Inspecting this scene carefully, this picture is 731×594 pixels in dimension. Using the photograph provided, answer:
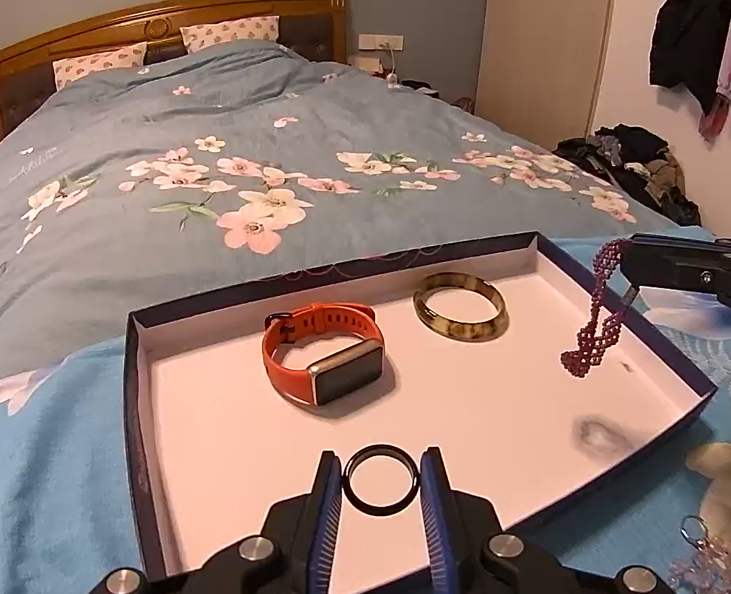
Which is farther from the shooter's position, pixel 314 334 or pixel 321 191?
pixel 321 191

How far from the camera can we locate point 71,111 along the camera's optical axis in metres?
1.26

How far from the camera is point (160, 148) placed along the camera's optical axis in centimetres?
72.0

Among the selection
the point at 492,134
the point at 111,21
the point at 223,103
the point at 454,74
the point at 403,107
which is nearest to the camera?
the point at 492,134

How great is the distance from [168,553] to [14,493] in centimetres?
9.8

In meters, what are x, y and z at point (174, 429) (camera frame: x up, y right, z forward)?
(-0.065, -0.099, 0.206)

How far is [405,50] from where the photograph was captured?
2.21 meters

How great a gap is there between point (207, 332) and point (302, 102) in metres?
1.11

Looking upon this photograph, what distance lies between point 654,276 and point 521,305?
14.8 cm

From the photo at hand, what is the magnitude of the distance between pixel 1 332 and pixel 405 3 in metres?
2.42

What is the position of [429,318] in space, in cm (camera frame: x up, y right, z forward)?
(-1.3, 4.0, 27.6)

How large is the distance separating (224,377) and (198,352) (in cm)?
2.9

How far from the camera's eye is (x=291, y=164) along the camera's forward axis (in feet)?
2.57

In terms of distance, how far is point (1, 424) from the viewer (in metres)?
0.19

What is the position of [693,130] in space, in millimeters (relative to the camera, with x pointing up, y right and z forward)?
(690, 1242, 1285)

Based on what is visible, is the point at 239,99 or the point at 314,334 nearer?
the point at 314,334

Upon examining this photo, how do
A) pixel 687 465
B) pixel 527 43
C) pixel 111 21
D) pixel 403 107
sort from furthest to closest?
pixel 527 43 > pixel 111 21 > pixel 403 107 > pixel 687 465

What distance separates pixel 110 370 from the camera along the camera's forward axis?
0.774 ft

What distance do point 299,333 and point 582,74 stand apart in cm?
210.2

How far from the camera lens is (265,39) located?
1.70 m

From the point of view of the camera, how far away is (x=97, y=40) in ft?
4.91

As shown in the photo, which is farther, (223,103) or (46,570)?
(223,103)

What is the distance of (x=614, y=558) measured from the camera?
152 mm
